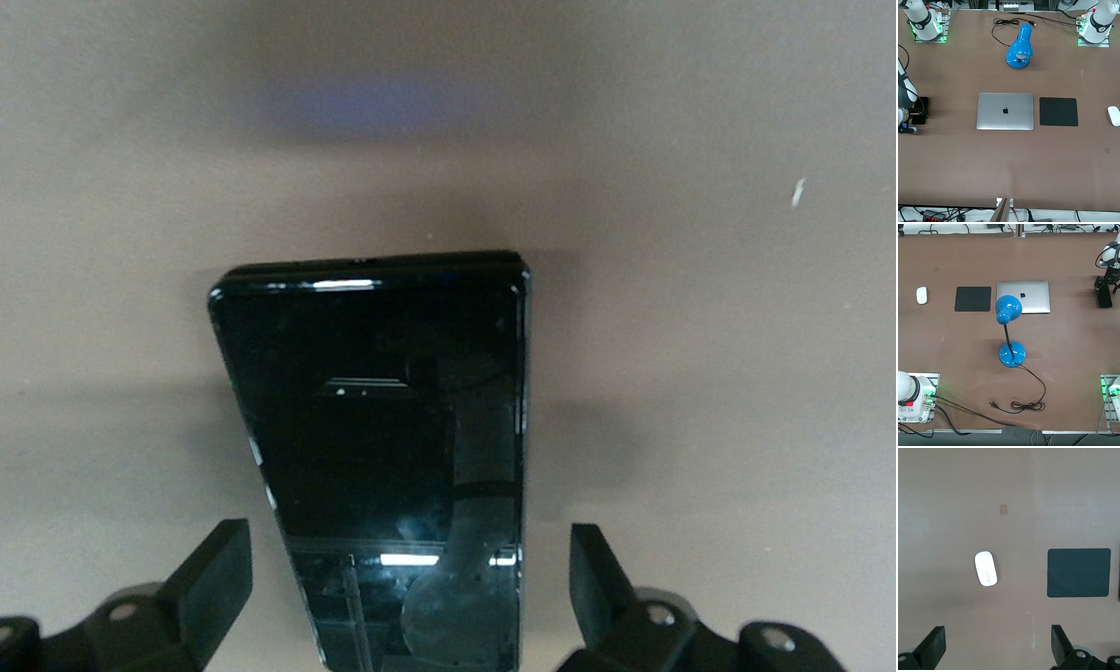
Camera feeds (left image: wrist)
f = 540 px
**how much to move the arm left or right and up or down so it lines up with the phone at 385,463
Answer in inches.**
left by 0.3 inches, up by 1.2 inches

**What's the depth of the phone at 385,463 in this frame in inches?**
5.5 inches

